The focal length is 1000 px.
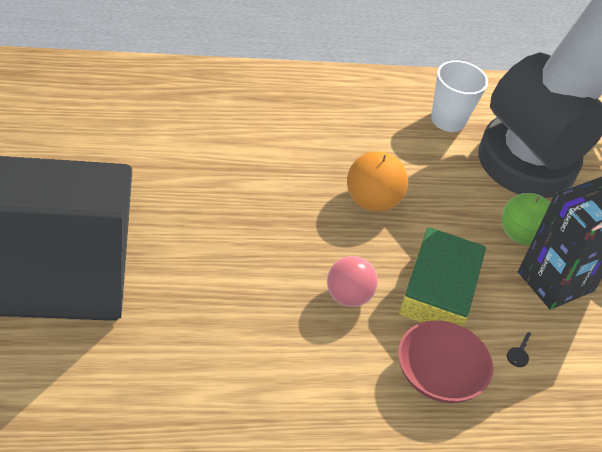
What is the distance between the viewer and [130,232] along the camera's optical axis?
1.156 meters

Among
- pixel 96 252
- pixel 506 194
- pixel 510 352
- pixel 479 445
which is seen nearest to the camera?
pixel 96 252

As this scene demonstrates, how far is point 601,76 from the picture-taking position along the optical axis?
1205 millimetres

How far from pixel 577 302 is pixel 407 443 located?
0.302 m

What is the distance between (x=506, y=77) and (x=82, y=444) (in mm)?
681

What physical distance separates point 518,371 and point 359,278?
0.204 meters

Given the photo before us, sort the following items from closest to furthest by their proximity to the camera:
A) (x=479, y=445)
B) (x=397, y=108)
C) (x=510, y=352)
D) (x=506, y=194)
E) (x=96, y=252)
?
(x=96, y=252)
(x=479, y=445)
(x=510, y=352)
(x=506, y=194)
(x=397, y=108)

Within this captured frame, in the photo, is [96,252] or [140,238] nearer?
[96,252]

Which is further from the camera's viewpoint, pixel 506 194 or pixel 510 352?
pixel 506 194

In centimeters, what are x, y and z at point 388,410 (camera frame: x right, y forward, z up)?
(9.2, 104.4, -19.2)

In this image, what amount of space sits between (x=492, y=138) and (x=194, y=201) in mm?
402

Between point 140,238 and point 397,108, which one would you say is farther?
point 397,108

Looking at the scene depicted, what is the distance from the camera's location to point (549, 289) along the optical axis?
1159mm

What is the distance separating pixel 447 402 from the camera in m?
1.033

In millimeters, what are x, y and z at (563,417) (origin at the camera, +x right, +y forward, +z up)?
(281, 1071, -205)

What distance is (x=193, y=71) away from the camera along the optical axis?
4.486 ft

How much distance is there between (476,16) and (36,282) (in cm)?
203.1

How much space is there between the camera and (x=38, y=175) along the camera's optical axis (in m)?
1.178

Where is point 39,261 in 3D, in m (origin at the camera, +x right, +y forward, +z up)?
(-0.248, 0.949, -0.033)

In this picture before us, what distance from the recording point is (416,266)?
113.2 centimetres

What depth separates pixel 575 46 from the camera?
3.947 feet

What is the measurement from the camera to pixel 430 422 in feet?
3.418

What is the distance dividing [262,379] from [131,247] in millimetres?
225
